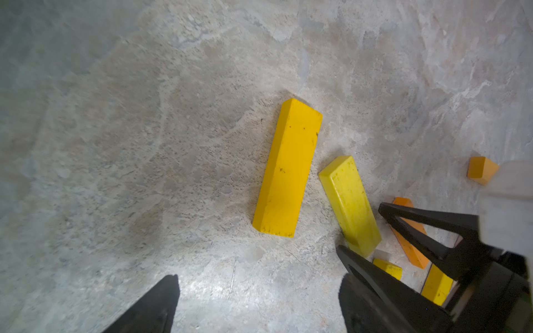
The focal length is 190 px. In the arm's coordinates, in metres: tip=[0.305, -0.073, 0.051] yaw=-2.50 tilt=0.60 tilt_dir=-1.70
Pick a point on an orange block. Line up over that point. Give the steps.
Orange block: at (478, 171)
Spot straight below the gripper: (235, 249)
Offset right in the image ~ 0.345 m
Offset up in the image ~ 0.046 m
Image right, in the arm's axes = (cos(yaw), sin(yaw)) = (cos(-2.50), sin(-2.50)) = (-0.801, -0.598)
Image up, in the arm's axes = (-sin(yaw), cos(yaw)) = (0.598, -0.801)
Move = offset right * image right + offset up * image up = 0.345 * (-0.801, -0.598) + 0.046 * (0.598, -0.801) = (-0.249, -0.243) m
New position = tip + move = (0.305, -0.073) + (-0.249, -0.243) = (0.056, -0.316) m
Distance to move = sqrt((-0.249)**2 + (-0.243)**2) = 0.348 m
Lined up already (within 0.02 m)? 0.348 >= 0.02, so no
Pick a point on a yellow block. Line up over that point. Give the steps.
Yellow block: at (300, 120)
Spot straight below the gripper: (235, 249)
Offset right in the image ~ 0.042 m
Offset up in the image ~ 0.083 m
Image right, in the arm's axes = (cos(yaw), sin(yaw)) = (cos(-2.50), sin(-2.50)) = (-0.801, -0.598)
Image up, in the arm's axes = (-sin(yaw), cos(yaw)) = (0.598, -0.801)
Move = offset right * image right + offset up * image up = 0.042 * (-0.801, -0.598) + 0.083 * (0.598, -0.801) = (0.016, -0.092) m
New position = tip + move = (0.305, -0.073) + (0.016, -0.092) = (0.321, -0.165) m
Distance to move = sqrt(0.016**2 + (-0.092)**2) = 0.093 m
Lined up already (within 0.02 m)? 0.093 >= 0.02, so no
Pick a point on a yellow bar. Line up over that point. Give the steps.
Yellow bar: at (397, 268)
Spot straight below the gripper: (235, 249)
Offset right in the image ~ 0.166 m
Offset up in the image ~ -0.044 m
Image right, in the arm's axes = (cos(yaw), sin(yaw)) = (cos(-2.50), sin(-2.50)) = (-0.801, -0.598)
Image up, in the arm's axes = (-sin(yaw), cos(yaw)) = (0.598, -0.801)
Move = offset right * image right + offset up * image up = 0.166 * (-0.801, -0.598) + (-0.044) * (0.598, -0.801) = (-0.159, -0.064) m
New position = tip + move = (0.305, -0.073) + (-0.159, -0.064) = (0.146, -0.137) m
Distance to move = sqrt((-0.159)**2 + (-0.064)**2) = 0.171 m
Lined up already (within 0.02 m)? 0.171 >= 0.02, so no
